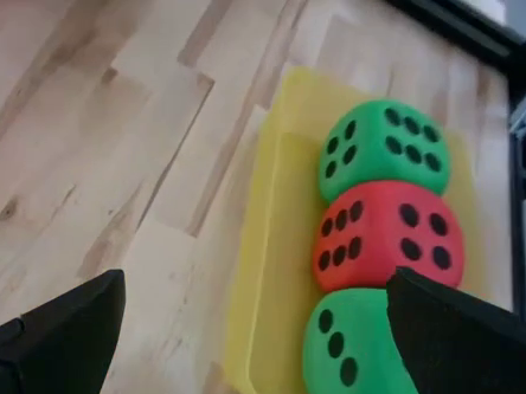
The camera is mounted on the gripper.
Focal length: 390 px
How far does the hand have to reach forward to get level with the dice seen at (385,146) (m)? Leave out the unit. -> 0.192
